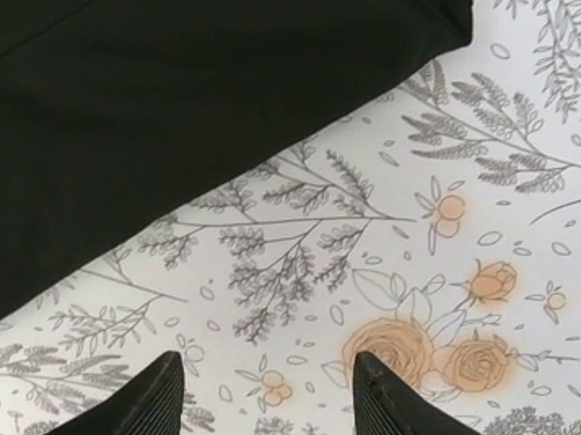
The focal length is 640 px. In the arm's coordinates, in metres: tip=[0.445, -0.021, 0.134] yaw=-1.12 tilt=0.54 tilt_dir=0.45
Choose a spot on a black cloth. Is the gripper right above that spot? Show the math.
Black cloth: pixel (2, 74)
Going straight down, the gripper lands at: (270, 234)
Error right in the picture: about -0.101 m
Error up in the picture: about 0.064 m
Picture right, in the arm's axes = (cos(yaw), sin(yaw)) = (cos(-1.12), sin(-1.12)) = (0.436, -0.900)
Picture up, in the arm's axes = (-sin(yaw), cos(yaw)) = (0.900, 0.436)
Move = error right * picture right + error up * picture up = -0.101 * (0.436, -0.900) + 0.064 * (0.900, 0.436) = (0.014, 0.119) m
New position = tip + move = (0.445, -0.021) + (0.014, 0.119) = (0.459, 0.098) m
Length of the move = sqrt(0.014^2 + 0.119^2) = 0.120 m
Lined up (within 0.02 m)? 0.120 >= 0.02, so no
